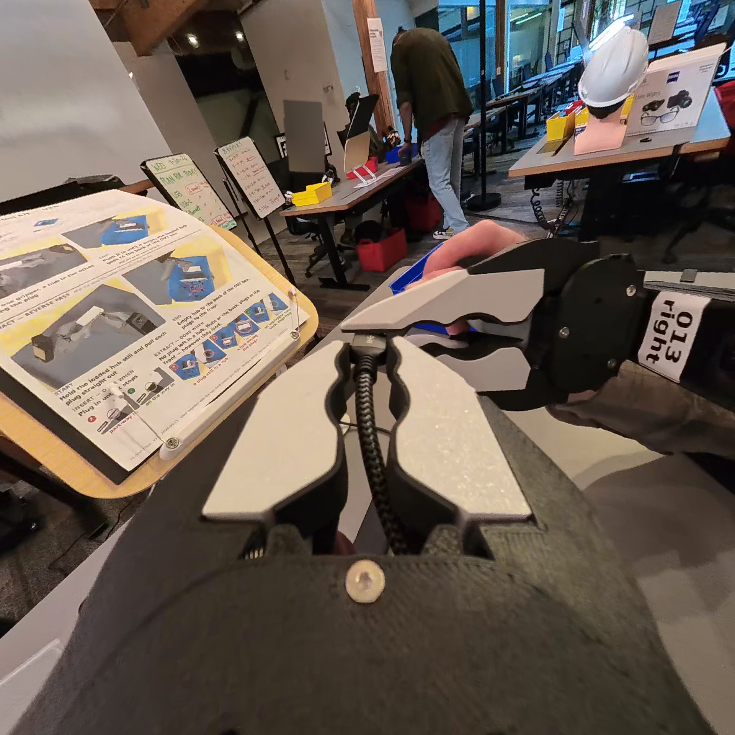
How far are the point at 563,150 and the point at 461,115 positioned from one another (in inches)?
42.59

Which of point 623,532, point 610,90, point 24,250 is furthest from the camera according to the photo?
point 610,90

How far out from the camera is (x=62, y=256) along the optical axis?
0.37 m

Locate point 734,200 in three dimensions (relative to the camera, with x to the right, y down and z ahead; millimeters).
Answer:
(2607, -1189, 2188)

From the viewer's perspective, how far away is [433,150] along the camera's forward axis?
238.7cm

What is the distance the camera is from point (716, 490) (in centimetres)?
31.5

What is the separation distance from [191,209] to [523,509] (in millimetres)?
1558

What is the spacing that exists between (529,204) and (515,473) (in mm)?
3978

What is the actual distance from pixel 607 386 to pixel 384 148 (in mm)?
3725

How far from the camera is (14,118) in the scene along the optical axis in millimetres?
2815

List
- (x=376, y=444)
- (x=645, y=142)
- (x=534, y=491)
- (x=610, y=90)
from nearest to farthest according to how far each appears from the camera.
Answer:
(x=534, y=491), (x=376, y=444), (x=610, y=90), (x=645, y=142)

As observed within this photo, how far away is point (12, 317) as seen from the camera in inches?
12.43

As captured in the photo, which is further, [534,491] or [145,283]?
[145,283]

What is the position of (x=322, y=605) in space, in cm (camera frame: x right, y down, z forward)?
(-0.7, 3.6, 4.6)

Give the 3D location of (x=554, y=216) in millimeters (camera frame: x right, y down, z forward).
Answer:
(1656, -1344, 2737)

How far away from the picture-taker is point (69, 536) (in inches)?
58.96

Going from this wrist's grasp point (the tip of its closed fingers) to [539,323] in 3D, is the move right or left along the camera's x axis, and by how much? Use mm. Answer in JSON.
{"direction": "right", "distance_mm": 94}

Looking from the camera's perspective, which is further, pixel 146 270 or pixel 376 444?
pixel 146 270

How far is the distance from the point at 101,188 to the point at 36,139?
2.88 meters

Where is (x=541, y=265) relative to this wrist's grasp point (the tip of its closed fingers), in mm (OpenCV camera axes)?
(84, -39, 8)

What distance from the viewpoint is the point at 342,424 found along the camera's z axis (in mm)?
509

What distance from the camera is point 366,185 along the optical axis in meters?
2.49

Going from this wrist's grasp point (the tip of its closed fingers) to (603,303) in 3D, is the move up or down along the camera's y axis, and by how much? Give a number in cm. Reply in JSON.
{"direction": "up", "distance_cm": 2.3}

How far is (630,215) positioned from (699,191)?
43.3 cm

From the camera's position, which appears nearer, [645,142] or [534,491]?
[534,491]

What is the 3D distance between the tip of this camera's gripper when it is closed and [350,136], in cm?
273.9

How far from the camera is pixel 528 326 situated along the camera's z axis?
6.89 inches
